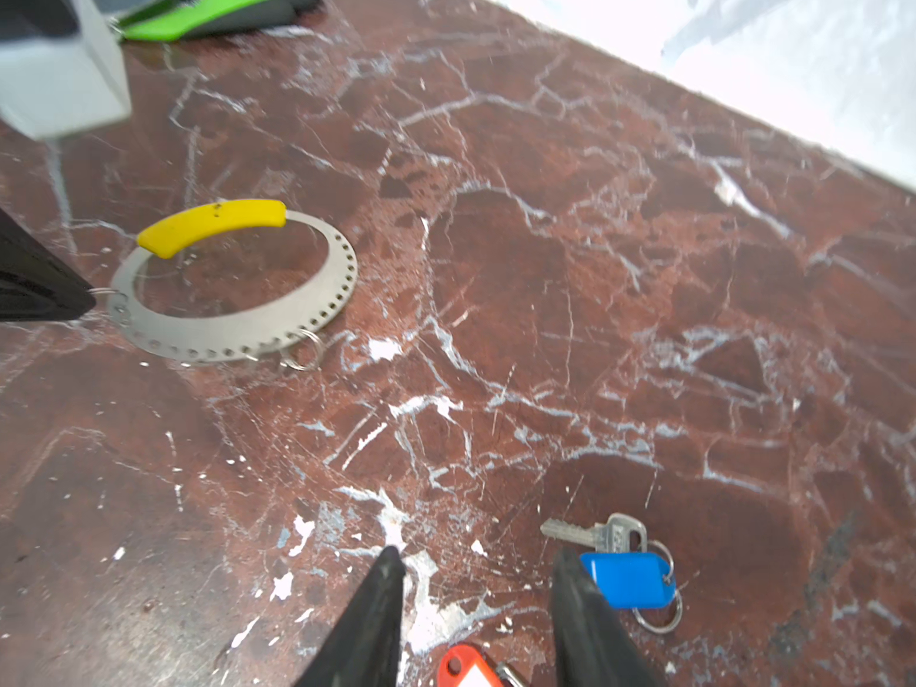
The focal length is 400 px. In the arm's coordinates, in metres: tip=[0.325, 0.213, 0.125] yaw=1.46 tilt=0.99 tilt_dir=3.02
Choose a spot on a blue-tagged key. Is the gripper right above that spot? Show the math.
Blue-tagged key: pixel (624, 577)
Where the gripper would land: (463, 574)
Offset right in the image ≈ 0.078 m
Offset up in the image ≈ -0.002 m
Image right, in the arm's axes = (cos(yaw), sin(yaw)) = (cos(1.46), sin(1.46)) = (0.111, 0.994)
Image up, in the arm's axes = (-sin(yaw), cos(yaw)) = (-0.994, 0.111)
Move = offset right · image right + offset up · image up = 0.078 · (0.111, 0.994) + (-0.002) · (-0.994, 0.111) = (0.011, 0.077) m
Goal = tip + move = (0.325, 0.213) + (0.011, 0.077) = (0.336, 0.290) m
Length of the move = √(0.011² + 0.077²) = 0.078 m
Lined up (within 0.02 m)? 0.078 ≥ 0.02, so no
